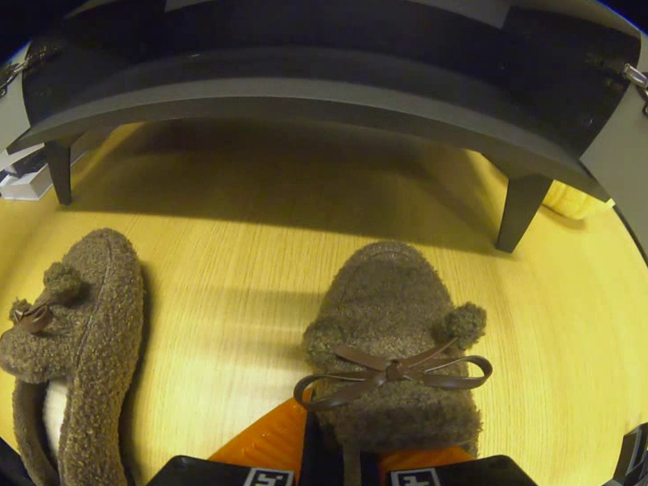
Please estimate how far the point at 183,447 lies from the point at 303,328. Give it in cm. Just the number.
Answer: 11.7
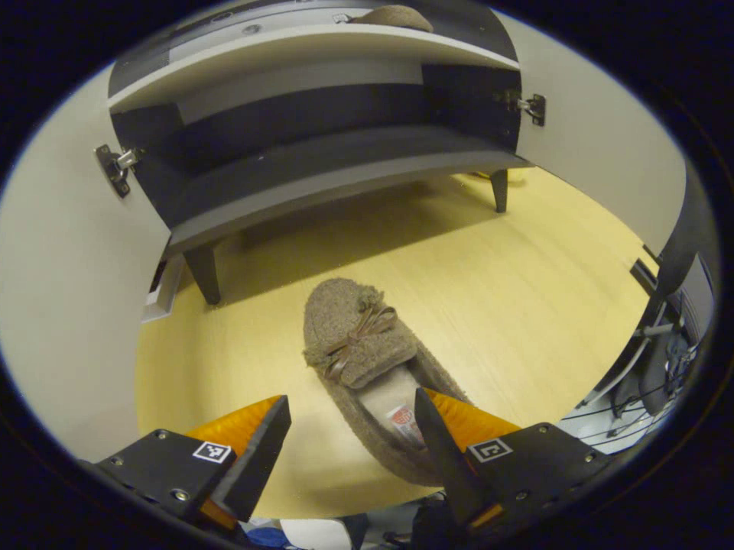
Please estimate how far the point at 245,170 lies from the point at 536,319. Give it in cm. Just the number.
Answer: 38.0
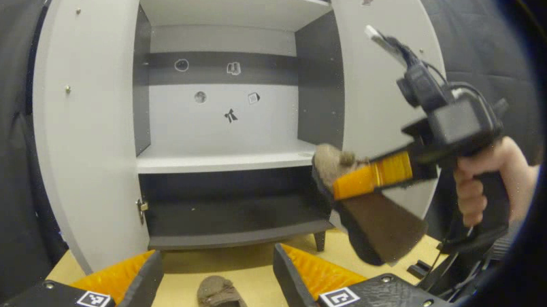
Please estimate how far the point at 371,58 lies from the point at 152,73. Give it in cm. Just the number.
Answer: 58.1
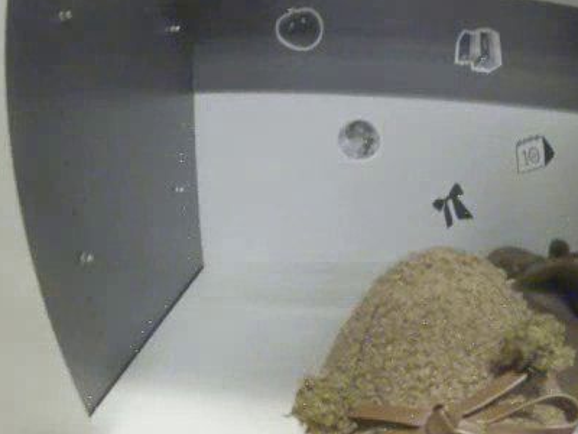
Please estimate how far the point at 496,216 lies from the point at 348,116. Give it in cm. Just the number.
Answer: 16.7
